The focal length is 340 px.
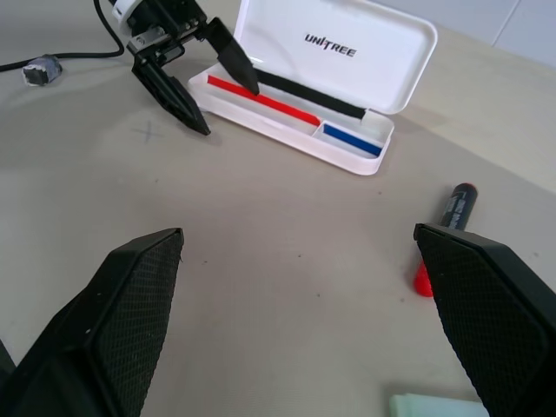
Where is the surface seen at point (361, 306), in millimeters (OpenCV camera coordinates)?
(54, 60, 208)

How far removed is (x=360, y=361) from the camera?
0.607 ft

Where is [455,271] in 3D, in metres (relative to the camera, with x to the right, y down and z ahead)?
(0.043, 0.015, 0.080)

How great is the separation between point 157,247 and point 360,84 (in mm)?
298

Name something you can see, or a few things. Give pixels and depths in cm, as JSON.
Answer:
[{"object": "small grey plug", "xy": [40, 69], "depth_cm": 30.4}]

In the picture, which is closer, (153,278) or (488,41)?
(153,278)

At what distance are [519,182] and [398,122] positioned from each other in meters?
0.127

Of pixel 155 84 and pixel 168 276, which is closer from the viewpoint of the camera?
pixel 168 276

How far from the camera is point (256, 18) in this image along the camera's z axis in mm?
337

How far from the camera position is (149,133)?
290mm

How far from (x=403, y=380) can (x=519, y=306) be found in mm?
143

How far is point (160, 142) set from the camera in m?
0.284

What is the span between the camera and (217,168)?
0.898ft

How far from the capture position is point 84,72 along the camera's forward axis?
0.338 m

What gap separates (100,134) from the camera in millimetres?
281

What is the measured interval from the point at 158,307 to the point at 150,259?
0.042 ft

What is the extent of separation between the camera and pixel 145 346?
0.073 m

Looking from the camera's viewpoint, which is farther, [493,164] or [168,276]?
[493,164]
